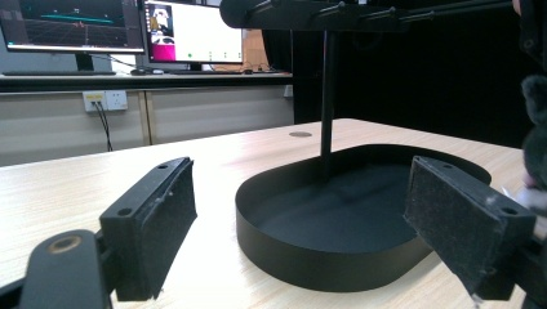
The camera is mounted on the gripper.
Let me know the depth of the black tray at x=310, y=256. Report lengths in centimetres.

Around 17.1 cm.

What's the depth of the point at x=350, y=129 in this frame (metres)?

Roughly 0.639 m.

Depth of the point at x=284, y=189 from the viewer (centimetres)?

30.8 cm, roughly.

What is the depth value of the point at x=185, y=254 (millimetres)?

218 mm from the camera.

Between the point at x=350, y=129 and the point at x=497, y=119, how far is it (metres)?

The distance is about 0.505 m.

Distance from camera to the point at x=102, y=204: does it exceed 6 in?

Yes.

